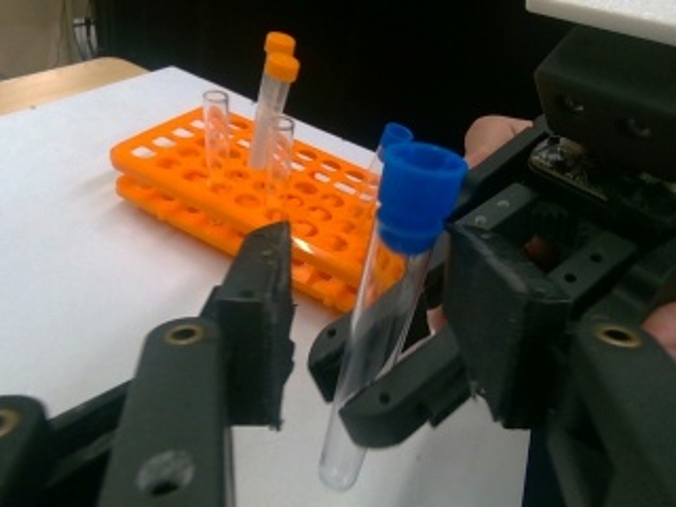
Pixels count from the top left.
Input: what depth is the spot at pixel (x=326, y=178) at
Output: about 36.0 centimeters
Input: Work out how far the spot at pixel (x=3, y=165) is from the camera's viewpoint.
Output: about 35.1 centimeters
Input: Which has more distance from the camera: the spot at pixel (x=440, y=438) or the spot at pixel (x=279, y=132)?
Output: the spot at pixel (x=279, y=132)
Input: Looking from the camera, how much further away is the spot at pixel (x=26, y=68) than the spot at pixel (x=108, y=32)?
Output: about 41.7 centimeters
Input: Depth of the spot at pixel (x=339, y=271) from the viewer?
Output: about 28.4 centimeters
Input: Kindly provide the distance between the spot at pixel (x=26, y=68) and the spot at pixel (x=440, y=438).
Output: about 203.4 centimeters
